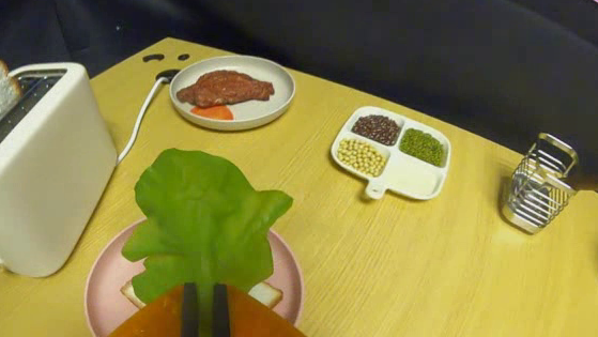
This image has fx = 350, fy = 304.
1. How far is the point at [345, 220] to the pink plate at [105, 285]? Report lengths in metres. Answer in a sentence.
The pink plate at [105, 285] lies at a distance from the point at [345, 220] of about 0.27 metres.
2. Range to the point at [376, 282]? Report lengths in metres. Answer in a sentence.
Along the camera's viewing axis, the point at [376, 282] is 0.34 metres out.
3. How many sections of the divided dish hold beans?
Three sections hold beans.
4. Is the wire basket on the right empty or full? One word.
Empty
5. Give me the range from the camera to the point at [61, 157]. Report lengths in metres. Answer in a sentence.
The photo places the point at [61, 157] at a depth of 0.28 metres.
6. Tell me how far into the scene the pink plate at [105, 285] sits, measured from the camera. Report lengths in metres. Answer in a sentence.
The scene depth at the pink plate at [105, 285] is 0.28 metres.
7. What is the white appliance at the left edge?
It is a toaster.
